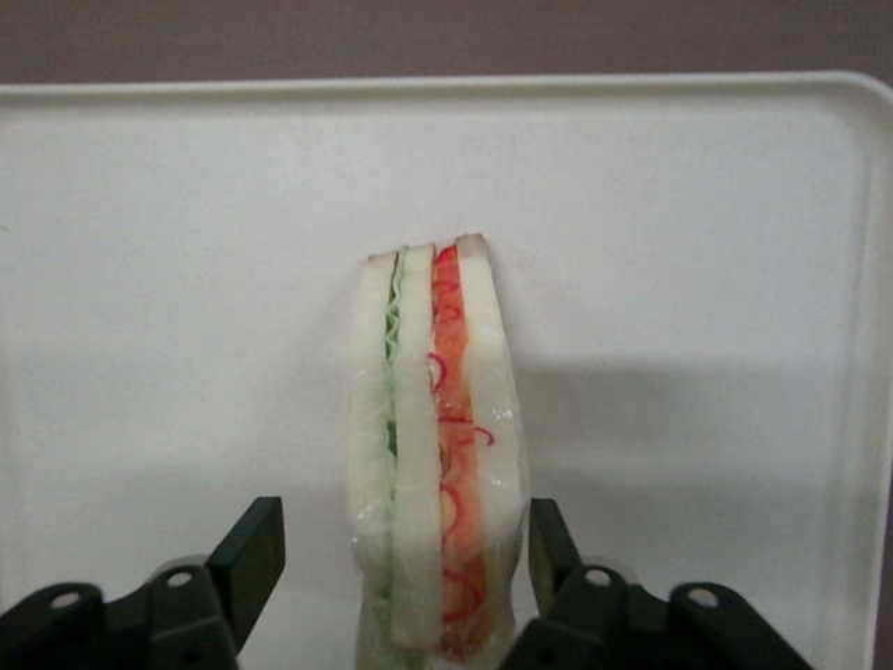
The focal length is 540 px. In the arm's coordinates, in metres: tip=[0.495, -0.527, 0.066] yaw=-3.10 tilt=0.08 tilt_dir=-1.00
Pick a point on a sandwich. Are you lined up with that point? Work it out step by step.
Sandwich: at (436, 448)
Going straight down, the gripper lands at: (410, 515)
Offset right in the picture ≈ 0.008 m
Offset up in the picture ≈ 0.023 m
Picture right, in the arm's axes = (cos(yaw), sin(yaw)) = (cos(-3.10), sin(-3.10)) = (-0.999, -0.042)
Picture up, in the arm's axes = (-sin(yaw), cos(yaw)) = (0.042, -0.999)
Move = offset right * picture right + offset up * picture up = 0.008 * (-0.999, -0.042) + 0.023 * (0.042, -0.999) = (-0.007, -0.023) m
Goal = tip + move = (0.495, -0.527) + (-0.007, -0.023) = (0.488, -0.550) m
Distance to move = sqrt((-0.007)^2 + (-0.023)^2) = 0.024 m
Lined up (within 0.02 m)? 0.024 >= 0.02, so no
